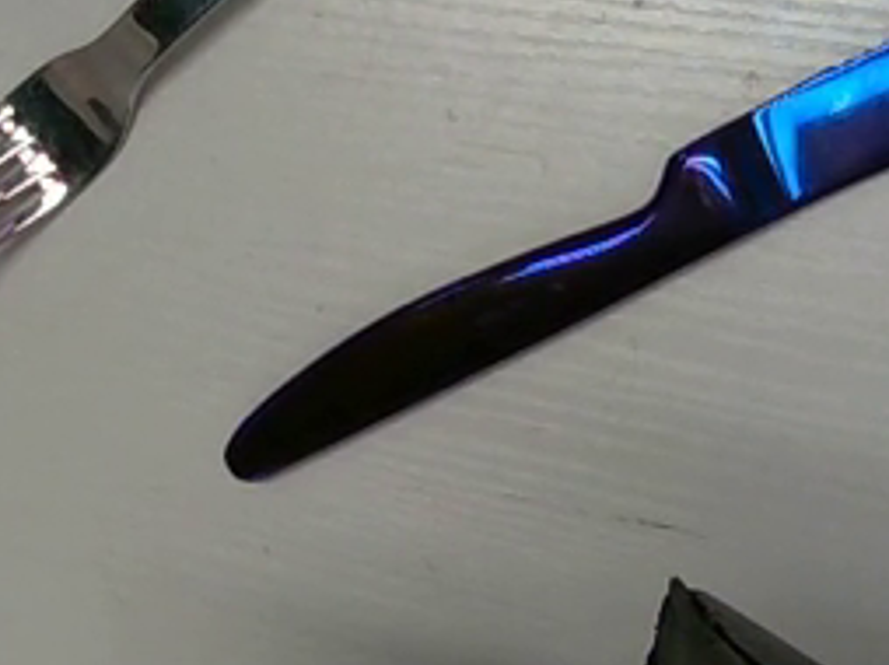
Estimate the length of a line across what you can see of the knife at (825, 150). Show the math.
Real span ~ 1.9 cm
Edge pixels: (794, 87), (844, 188)
Apparent span = sqrt((844 - 794)**2 + (188 - 87)**2) = 113 px
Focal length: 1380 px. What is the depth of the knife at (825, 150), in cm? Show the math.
Distance from the camera = focal length * real span / apparent span = 1380 * 1.9 / 113 = 23.2 cm
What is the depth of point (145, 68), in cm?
26.2
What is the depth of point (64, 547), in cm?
29.1
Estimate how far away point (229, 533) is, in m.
0.28
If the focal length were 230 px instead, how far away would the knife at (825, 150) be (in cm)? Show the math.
Distance from the camera = focal length * real span / apparent span = 230 * 1.9 / 113 = 3.9 cm
